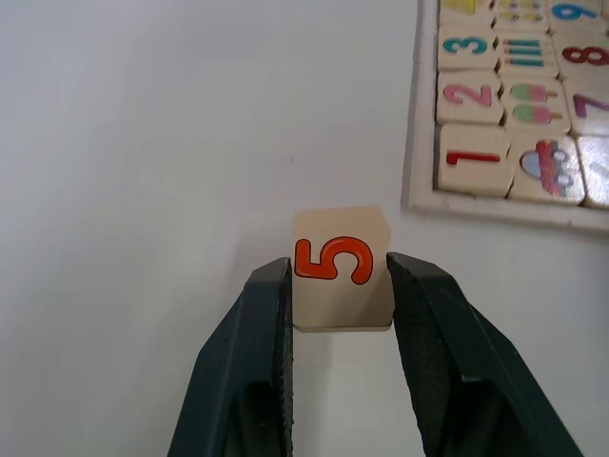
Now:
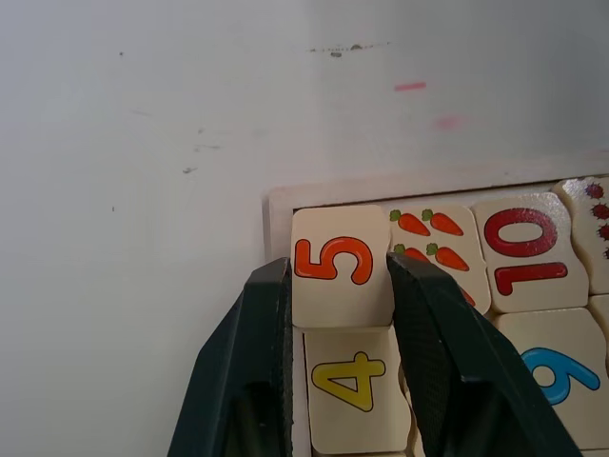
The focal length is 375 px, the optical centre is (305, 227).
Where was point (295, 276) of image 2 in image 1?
on the gripper
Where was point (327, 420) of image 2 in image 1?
[448, 20]
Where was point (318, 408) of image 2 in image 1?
[444, 17]
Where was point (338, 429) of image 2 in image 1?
[453, 23]
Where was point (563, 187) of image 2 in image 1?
out of view
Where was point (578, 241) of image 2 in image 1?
out of view
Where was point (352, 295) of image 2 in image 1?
moved
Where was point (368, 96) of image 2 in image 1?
out of view
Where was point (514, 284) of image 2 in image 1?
out of view
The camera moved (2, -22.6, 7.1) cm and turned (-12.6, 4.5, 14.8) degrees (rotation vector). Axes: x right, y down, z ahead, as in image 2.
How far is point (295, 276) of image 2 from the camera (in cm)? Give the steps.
Match in image 1: it moves with the camera, so can't triangulate
Depth ≈ 9.9 cm
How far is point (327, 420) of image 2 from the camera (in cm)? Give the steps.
Match in image 1: (448, 20)
Lens distortion: small
Without the rotation = (448, 20) rotated by (12.6, -4.5, -14.8) degrees = (360, -130)
Shift in y = -130 - 420 = -550 px
Pixels from centre = -130 - 227 = -357 px
Depth = (focal length × move down - pixels from centre × move ahead) / shift = (375 × (-22.6) - (-357) × 7.1) / (-550) = (-8475 - (-2534.7)) / (-550) = -5940.3 / (-550) = 10.8 cm
